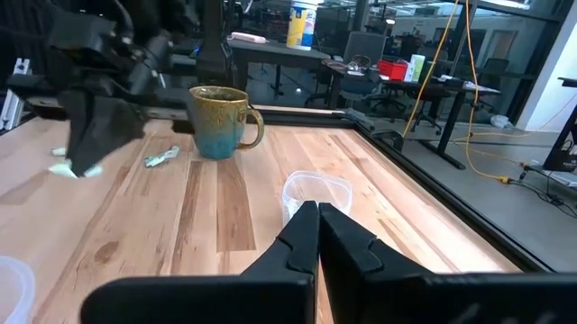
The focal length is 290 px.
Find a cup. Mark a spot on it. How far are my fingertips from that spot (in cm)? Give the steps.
Where the fingertips would meet: pixel (321, 213), depth ~ 10.9 cm
Cup: pixel (221, 111), depth ~ 46.7 cm
Ahead = object depth - fingertip depth = 46.7 - 10.9 = 35.8 cm
Right of the fingertips ~ -12.7 cm
Down from the fingertips ~ -10.3 cm
Straight-line distance = sqrt(ahead**2 + right**2 + down**2) = sqrt(35.8**2 + (-12.7)**2 + (-10.3)**2) = 39.4 cm
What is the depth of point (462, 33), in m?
3.492
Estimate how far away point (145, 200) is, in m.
0.388
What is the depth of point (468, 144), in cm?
363.7
